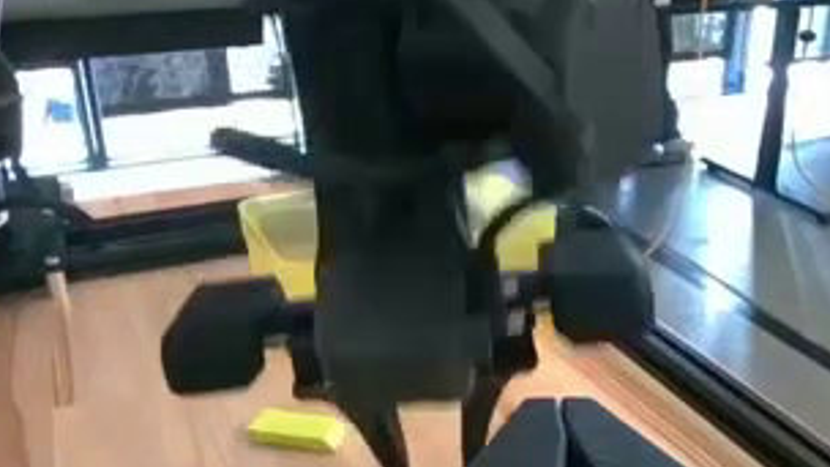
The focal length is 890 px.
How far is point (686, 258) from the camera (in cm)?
282.0
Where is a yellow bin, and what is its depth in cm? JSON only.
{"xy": [277, 214], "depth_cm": 60.0}
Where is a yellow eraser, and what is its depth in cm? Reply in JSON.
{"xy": [282, 430], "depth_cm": 45.7}
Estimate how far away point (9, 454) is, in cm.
44.3
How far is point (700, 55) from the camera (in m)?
4.05
